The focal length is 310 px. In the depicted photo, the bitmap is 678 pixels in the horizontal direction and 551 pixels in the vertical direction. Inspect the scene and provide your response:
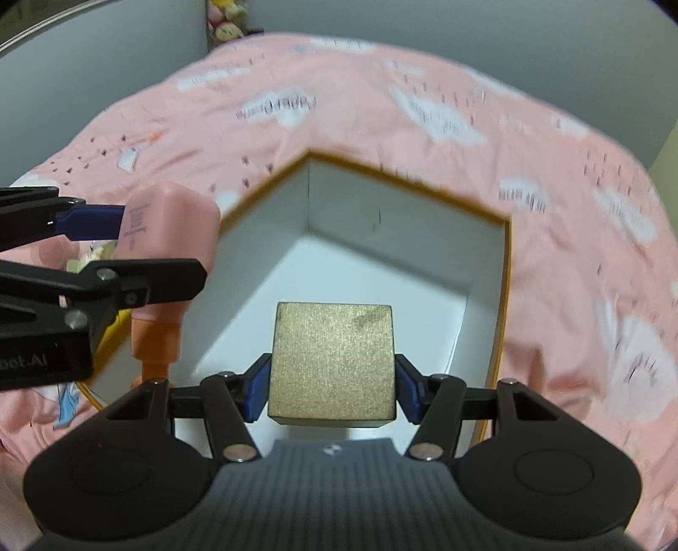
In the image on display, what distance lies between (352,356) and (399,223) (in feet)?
0.734

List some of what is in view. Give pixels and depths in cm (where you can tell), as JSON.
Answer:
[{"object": "open white box", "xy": [487, 262]}, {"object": "gold cube-like box", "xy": [332, 360], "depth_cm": 12.8}]

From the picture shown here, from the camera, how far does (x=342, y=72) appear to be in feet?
1.820

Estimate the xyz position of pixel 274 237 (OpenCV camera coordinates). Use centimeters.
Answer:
(-5.9, -4.9, 31.7)

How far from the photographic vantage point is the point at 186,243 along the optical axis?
128mm

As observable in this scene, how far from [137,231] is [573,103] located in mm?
2316

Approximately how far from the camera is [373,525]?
0.127 feet

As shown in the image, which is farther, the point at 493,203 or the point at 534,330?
the point at 493,203

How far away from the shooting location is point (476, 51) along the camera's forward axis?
1.369 meters

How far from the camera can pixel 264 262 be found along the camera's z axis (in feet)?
1.048

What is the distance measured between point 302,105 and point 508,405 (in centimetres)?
60.4

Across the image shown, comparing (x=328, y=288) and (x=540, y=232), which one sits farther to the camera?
(x=540, y=232)

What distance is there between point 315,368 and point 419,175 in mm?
431

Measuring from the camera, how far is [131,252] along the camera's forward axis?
0.384 feet

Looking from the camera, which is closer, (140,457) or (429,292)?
(140,457)

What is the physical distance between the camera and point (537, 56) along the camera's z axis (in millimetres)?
1222

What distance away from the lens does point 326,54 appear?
62.7cm

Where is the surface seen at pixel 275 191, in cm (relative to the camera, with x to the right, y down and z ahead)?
(-5.3, -8.7, 28.4)
